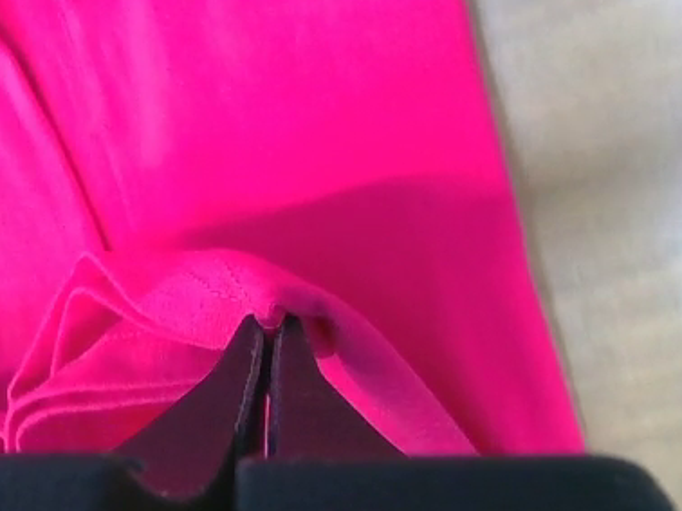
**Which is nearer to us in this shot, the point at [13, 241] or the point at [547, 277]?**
point at [547, 277]

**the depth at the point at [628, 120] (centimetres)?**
17.2

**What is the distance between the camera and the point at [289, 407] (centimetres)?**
9.6

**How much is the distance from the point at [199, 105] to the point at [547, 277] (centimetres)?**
10.7

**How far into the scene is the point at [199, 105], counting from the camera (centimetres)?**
20.0

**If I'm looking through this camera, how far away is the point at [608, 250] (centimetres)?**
18.3

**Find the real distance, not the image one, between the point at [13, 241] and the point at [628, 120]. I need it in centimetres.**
19.7

